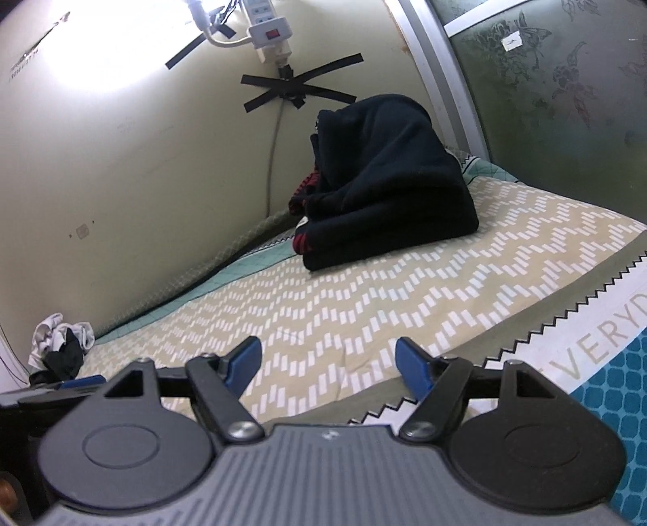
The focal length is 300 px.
Camera-wise, the spot at pixel [458, 221] or the power strip at [270, 30], which is closer?
spot at pixel [458, 221]
what is distance of the spot at pixel [270, 399] to the camera
Answer in cm. Leave out the unit.
17.7
Depth to the spot at pixel [229, 111], please. Answer in cm. Leave out the unit.
46.5
How far apart, point to point, are the power strip at [270, 30] and the spot at pixel [319, 235]? Answer in cm. Leave out the unit.
36.8
depth from camera for the spot at pixel [319, 235]
Answer in cm. Leave out the unit.
31.0
Tell me the distance between the camera and the spot at pixel [398, 293]. Answer in cm. Leave out the unit.
22.3
Need depth of the spot at pixel [165, 75] from the camera. Answer in cm. Leave out the unit.
41.0
